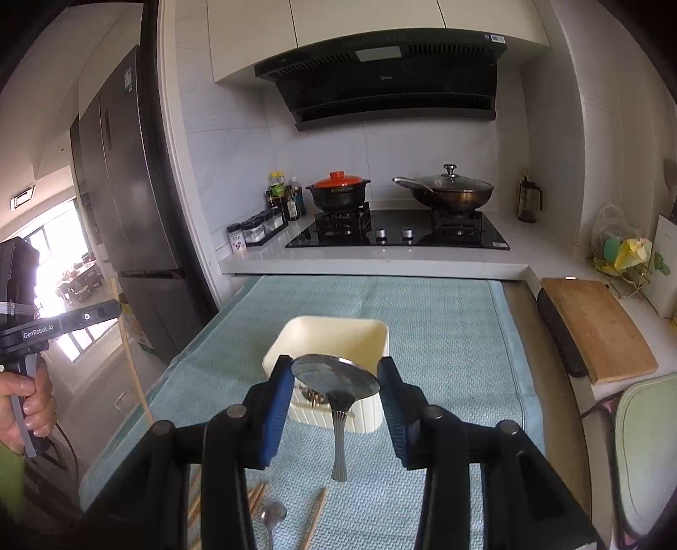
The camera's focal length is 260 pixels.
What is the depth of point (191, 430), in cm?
6.7
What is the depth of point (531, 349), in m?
0.409
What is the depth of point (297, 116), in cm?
96.0
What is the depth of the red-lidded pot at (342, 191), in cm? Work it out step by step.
Real span ≈ 20.3 cm
Opposite edges: (311, 195), (365, 186)
Apparent span = √((365 - 311)² + (195 - 186)²) = 55 px
Distance from the camera = focal length · real span / apparent span = 260 · 20.3 / 55 = 96.0 cm
